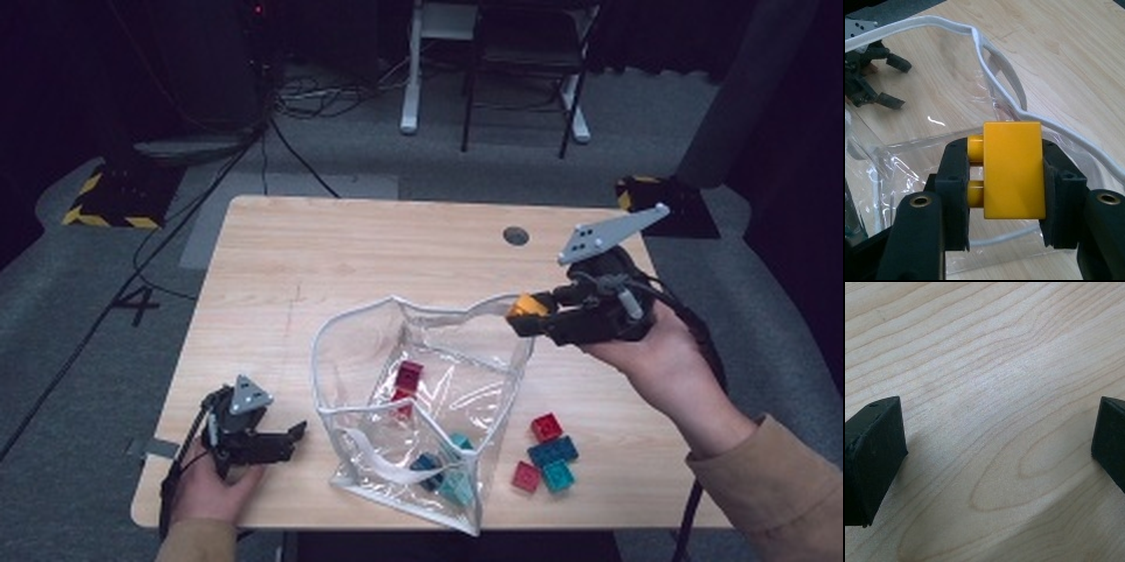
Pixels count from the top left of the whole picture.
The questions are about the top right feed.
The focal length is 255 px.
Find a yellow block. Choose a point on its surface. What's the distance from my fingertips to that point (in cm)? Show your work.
Where the fingertips would meet: at (998, 154), depth ≈ 11.2 cm
Yellow block: at (1013, 169), depth ≈ 9.0 cm
Forward = object depth - fingertip depth = 9.0 - 11.2 = -2.2 cm
Right of the fingertips ≈ 0.4 cm
Down from the fingertips ≈ 0.4 cm
Total distance = √(forward² + right² + down²) = √((-2.2)² + 0.4² + 0.4²) = 2.3 cm
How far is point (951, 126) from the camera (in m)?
0.408
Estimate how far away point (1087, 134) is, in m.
0.388
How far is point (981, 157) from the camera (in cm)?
9.9
